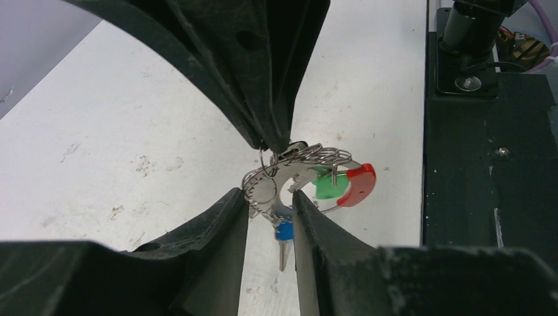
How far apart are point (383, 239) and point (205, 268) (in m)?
0.250

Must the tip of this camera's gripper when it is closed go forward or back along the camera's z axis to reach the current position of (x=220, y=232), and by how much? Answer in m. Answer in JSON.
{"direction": "back", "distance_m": 0.061}

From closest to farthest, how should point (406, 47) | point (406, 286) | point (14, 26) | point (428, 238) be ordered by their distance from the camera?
point (406, 286) → point (428, 238) → point (406, 47) → point (14, 26)

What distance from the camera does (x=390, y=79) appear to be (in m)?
0.404

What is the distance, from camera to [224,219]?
0.098 m

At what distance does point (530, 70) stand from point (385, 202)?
0.913 feet

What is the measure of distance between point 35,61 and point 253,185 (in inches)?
27.26

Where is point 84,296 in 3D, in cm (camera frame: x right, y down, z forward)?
(-2.3, 1.6, 3.4)

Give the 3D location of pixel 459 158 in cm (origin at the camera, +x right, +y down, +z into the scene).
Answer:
(20.4, -0.3, 31.7)

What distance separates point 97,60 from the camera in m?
0.574

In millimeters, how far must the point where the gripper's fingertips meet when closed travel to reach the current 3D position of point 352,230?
174

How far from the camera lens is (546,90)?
0.345 metres

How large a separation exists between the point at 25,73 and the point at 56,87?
0.103m

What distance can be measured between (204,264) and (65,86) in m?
0.628

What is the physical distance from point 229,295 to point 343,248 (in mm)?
54

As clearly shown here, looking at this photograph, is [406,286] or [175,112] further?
[175,112]

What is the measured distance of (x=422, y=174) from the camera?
0.316m

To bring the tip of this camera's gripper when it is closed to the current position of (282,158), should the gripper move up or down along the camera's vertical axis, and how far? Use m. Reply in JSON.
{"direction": "up", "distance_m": 0.019}

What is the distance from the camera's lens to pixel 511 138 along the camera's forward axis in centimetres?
31.8

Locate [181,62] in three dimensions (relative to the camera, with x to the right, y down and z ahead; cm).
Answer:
(-3.3, -3.5, 9.9)

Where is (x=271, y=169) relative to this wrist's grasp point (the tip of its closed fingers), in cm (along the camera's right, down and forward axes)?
(0.2, -1.3, 0.3)

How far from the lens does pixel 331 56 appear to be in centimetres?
45.5

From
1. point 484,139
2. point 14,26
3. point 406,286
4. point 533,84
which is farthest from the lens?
point 14,26

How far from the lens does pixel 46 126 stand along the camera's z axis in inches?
18.88

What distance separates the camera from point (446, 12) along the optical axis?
455 millimetres

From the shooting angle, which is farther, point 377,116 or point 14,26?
point 14,26

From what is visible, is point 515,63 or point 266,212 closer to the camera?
point 266,212
